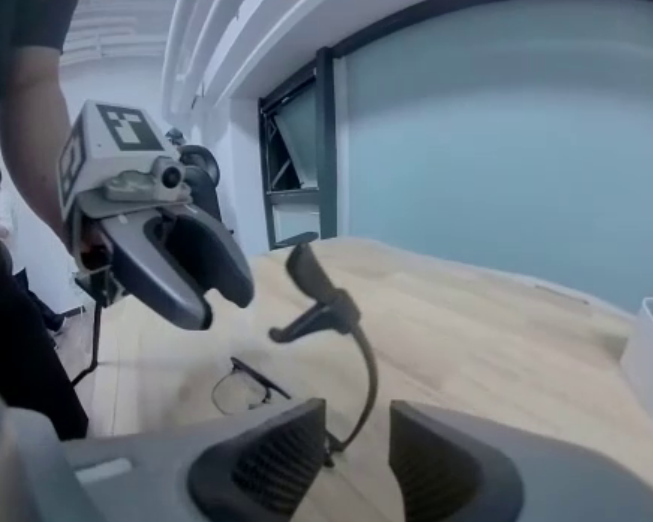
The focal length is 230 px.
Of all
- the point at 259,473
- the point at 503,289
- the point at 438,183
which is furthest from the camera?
the point at 438,183

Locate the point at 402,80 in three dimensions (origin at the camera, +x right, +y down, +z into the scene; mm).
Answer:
(336, -895, 924)

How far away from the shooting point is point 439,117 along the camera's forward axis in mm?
836

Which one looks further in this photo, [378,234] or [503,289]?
[378,234]

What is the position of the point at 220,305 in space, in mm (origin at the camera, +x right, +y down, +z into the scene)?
(-183, 74, 372)

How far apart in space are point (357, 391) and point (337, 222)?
1354 millimetres

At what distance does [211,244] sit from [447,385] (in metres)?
0.25

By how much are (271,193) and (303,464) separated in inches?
84.75

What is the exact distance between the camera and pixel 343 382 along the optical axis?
19.9 cm

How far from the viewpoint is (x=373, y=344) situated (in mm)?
250

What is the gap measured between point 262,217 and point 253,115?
94.6 cm

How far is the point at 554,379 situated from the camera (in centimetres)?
14.9

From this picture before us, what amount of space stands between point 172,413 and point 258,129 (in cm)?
229.7

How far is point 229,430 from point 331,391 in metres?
0.15

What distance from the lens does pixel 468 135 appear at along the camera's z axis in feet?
2.50

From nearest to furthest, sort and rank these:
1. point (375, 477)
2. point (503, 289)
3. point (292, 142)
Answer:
point (375, 477)
point (503, 289)
point (292, 142)

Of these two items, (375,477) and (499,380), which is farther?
(499,380)

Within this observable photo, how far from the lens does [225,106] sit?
72.67 inches

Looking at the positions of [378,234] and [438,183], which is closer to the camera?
[438,183]

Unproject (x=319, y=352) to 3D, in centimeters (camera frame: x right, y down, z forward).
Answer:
(-0.9, 10.4, 24.6)

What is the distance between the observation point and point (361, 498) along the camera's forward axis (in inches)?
3.82

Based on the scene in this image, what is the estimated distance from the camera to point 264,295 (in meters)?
0.40

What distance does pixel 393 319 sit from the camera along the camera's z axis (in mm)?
299
